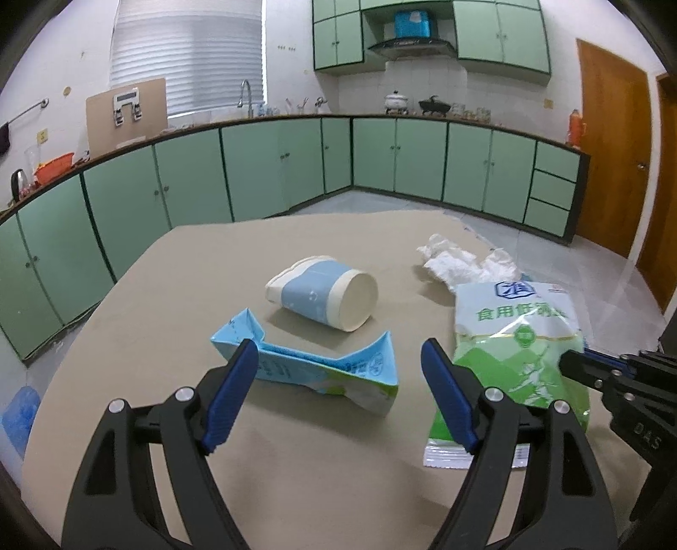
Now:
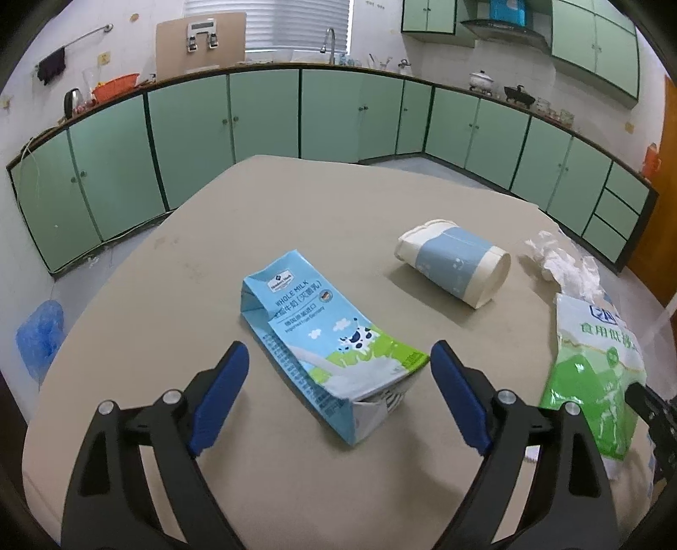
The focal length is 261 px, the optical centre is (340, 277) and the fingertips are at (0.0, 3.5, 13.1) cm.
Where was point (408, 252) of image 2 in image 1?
[274, 295]
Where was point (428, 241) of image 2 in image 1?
[290, 282]
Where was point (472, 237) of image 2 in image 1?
[335, 267]
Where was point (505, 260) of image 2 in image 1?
[360, 280]
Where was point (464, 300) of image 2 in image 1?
[332, 325]
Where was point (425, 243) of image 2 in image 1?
[286, 284]
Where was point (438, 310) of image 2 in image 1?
[313, 341]
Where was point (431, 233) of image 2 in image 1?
[295, 273]
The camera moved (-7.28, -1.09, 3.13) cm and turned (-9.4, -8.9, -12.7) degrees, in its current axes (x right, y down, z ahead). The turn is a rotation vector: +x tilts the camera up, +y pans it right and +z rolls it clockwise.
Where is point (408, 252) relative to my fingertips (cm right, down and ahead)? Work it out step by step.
Match in image 1: (274, 295)
Lens distortion: small
Without the rotation = (274, 295) rotated by (9.4, 8.9, 12.7) degrees = (318, 242)
Disparity in x = 318 − 408 = -90 px
Pixels from centre = 318 − 340 = -22 px
Depth = (focal length × move right − pixels from centre × move ahead) ÷ disparity = (261 × (-7.28) − (-22) × 3.13) ÷ (-90) = (-1900.08 − (-68.86)) ÷ (-90) = -1831.22 ÷ (-90) = 20.3 cm
Right of the camera = (x − centre x) × depth ÷ focal length = (408 − 340) × 20.3 ÷ 261 = 5.3 cm
Down from the camera = (y − centre y) × depth ÷ focal length = (252 − 277) × 20.3 ÷ 261 = -1.9 cm
From the fingertips = (right, down, depth) − fingertips = (5.3, -1.9, 20.3) − (0.0, 3.5, 13.1) = (5.3, -5.4, 7.2) cm
Between the fingers? no
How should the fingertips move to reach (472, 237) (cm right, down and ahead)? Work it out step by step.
Match in image 1: (335, 267)
Lens distortion: too large to triangulate
Estimated depth ≈ 18.8 cm
Right of the camera ≈ 10.6 cm
Down from the camera ≈ -3.2 cm
From the fingertips = (right, down, depth) − fingertips = (10.6, -3.2, 18.8) − (0.0, 3.5, 13.1) = (10.6, -6.7, 5.7) cm
Between the fingers? no
